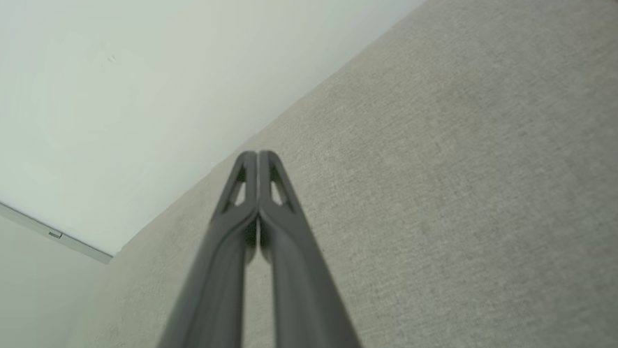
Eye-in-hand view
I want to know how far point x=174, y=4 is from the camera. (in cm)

Around 55.1 cm.

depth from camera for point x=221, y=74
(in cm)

Depth: 64.5 cm.

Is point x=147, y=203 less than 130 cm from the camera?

yes

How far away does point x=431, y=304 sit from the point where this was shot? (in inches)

Roughly 8.4 in from the viewpoint.

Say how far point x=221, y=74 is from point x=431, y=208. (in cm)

About 52.3 cm.

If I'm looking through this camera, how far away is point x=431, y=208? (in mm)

It's about 242 mm away.

